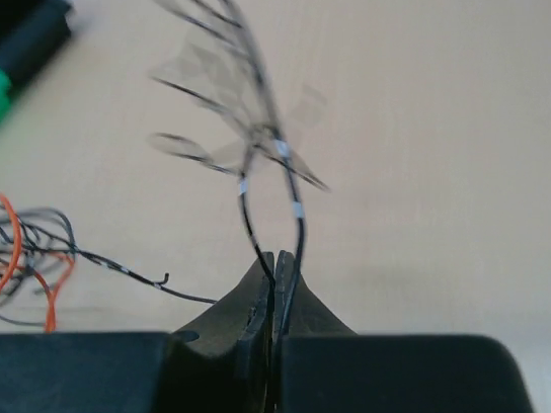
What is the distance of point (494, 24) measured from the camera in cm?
27.3

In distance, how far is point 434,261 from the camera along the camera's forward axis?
0.201 m

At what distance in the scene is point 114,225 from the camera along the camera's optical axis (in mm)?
297

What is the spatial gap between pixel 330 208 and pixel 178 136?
0.153 meters

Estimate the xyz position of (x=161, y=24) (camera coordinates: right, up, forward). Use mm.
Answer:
(-124, 198, 441)

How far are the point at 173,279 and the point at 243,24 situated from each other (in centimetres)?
25.7

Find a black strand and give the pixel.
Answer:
[244,208]

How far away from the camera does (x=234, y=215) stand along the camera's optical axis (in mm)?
263

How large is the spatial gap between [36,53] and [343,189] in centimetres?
41.7

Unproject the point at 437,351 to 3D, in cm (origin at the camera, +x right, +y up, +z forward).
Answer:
(1.3, -1.2, 3.2)

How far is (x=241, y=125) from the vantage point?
1.009 feet

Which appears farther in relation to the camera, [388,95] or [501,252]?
[388,95]

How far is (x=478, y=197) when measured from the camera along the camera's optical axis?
21.0 centimetres

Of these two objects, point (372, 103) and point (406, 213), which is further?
point (372, 103)

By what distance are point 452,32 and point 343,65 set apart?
0.080 metres

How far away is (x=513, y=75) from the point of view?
24.4 centimetres

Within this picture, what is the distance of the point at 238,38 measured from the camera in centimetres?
37.3

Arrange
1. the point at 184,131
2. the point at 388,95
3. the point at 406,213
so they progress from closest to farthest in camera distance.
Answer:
the point at 406,213 → the point at 388,95 → the point at 184,131
